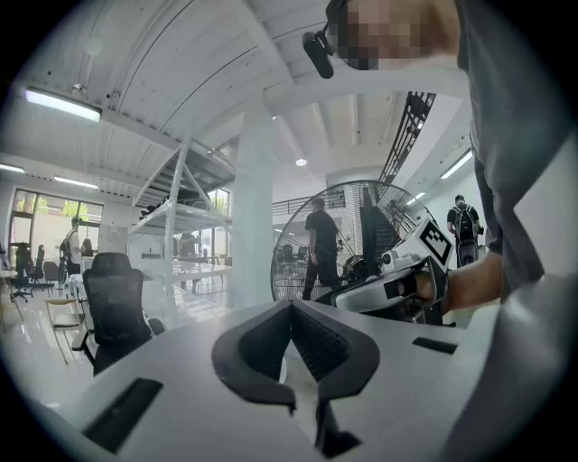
(1) The spot at pixel (360, 126) or the spot at pixel (384, 287), which one's closer? Format: JSON
Solution: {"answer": "spot at pixel (384, 287)"}
(2) Measure the spot at pixel (354, 143) to the spot at pixel (360, 126), straight line. Give it in cm. Format: JSON
Solution: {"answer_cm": 82.3}
(3) Any idea how far the spot at pixel (386, 152) is from the spot at pixel (247, 257) in cm? Format: JSON
Solution: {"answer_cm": 710.2}
(4) Tell me if the spot at pixel (205, 306) is farther away than the spot at pixel (247, 257). Format: JSON
Solution: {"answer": true}
(5) In terms of distance from the camera, does the spot at pixel (386, 152) exceed the spot at pixel (359, 329)? Format: JSON
Solution: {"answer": true}
